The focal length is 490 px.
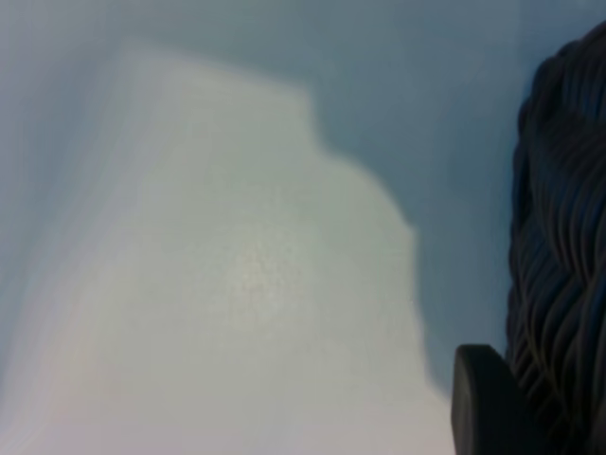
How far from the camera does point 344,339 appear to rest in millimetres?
182

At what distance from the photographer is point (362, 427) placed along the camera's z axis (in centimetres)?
19.3

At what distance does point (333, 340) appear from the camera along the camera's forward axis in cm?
18.2
